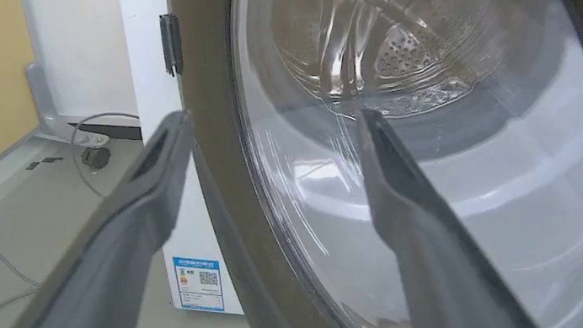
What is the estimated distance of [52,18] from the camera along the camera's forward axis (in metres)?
0.97

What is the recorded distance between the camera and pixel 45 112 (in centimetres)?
105.9

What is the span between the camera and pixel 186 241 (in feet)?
1.93

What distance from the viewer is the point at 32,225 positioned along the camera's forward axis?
0.88 metres

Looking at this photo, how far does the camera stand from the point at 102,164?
1.05 meters

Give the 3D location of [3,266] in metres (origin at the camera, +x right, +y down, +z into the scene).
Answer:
(-0.546, 0.194, 0.792)

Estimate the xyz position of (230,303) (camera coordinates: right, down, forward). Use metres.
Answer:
(-0.094, 0.208, 0.657)

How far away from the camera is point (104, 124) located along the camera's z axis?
1.11 m

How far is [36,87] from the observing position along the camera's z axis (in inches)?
40.03

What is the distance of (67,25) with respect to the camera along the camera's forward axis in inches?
38.55

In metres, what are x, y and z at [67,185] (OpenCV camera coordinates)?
(-0.544, 0.052, 1.000)

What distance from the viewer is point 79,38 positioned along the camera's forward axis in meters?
1.00
